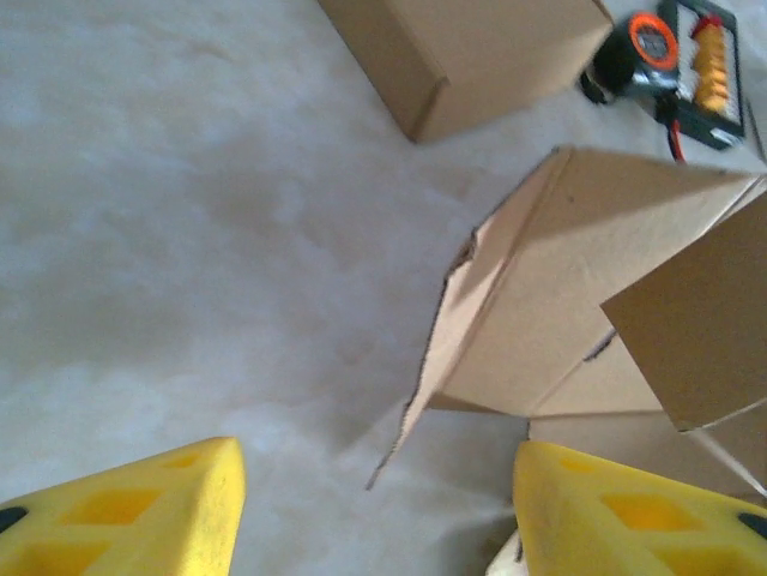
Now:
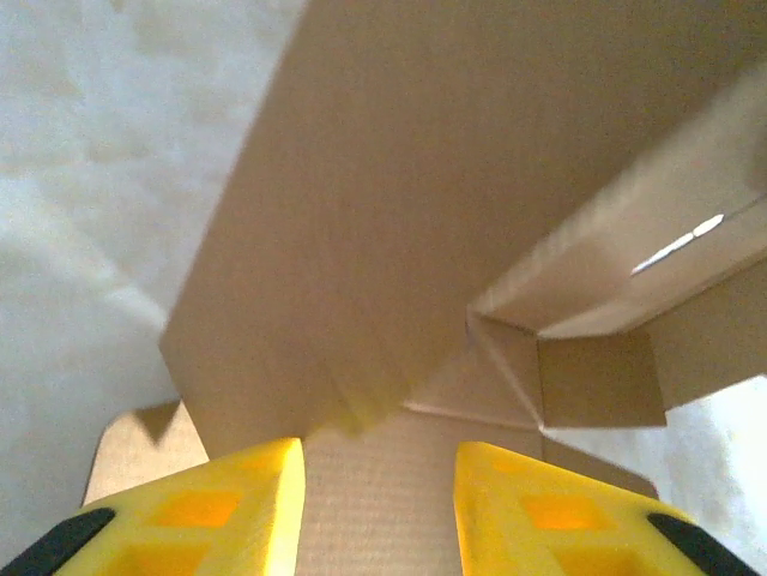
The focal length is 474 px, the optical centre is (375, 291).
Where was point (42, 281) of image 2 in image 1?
[355, 458]
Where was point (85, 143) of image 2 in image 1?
[341, 356]
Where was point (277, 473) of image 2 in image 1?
on the gripper
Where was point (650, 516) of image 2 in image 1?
on the gripper
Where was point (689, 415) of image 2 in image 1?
out of view
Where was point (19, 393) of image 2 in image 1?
[371, 527]
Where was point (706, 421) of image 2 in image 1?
out of view
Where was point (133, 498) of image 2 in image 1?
on the gripper
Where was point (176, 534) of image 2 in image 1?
on the gripper
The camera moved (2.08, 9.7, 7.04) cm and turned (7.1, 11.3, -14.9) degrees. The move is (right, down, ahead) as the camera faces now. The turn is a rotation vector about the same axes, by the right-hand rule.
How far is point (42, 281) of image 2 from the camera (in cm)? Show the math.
Match in image 1: (355, 458)
Lens distortion: small
Corrected for the turn = (355, 458) rotated by (-7.1, -11.3, 14.9) degrees = (201, 510)
Parallax in y = 510 - 281 = 229 px
Pixels from centre = 510 - 291 = 219 px
Depth = (focal length * move down - pixels from centre * move ahead) / parallax = (474 * 9.7 - 219 * 7.04) / 229 = (4597.8 - 1541.76) / 229 = 3056.04 / 229 = 13.3 cm
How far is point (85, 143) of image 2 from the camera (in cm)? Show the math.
Match in image 1: (341, 356)
Lens distortion: small
Corrected for the turn = (341, 356) rotated by (-7.1, -11.3, 14.9) degrees = (219, 396)
Parallax in y = 396 - 143 = 253 px
Pixels from centre = 396 - 291 = 105 px
Depth = (focal length * move down - pixels from centre * move ahead) / parallax = (474 * 9.7 - 105 * 7.04) / 253 = (4597.8 - 739.2) / 253 = 3858.6 / 253 = 15.3 cm
